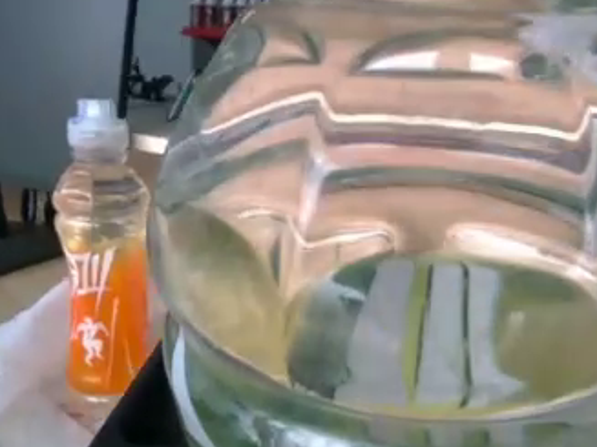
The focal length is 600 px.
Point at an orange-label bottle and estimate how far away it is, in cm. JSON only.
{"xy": [108, 270], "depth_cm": 43.2}
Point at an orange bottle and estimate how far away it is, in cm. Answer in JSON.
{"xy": [99, 194], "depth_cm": 41.6}
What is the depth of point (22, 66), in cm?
72.6
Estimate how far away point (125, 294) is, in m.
0.446
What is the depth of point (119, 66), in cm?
67.4
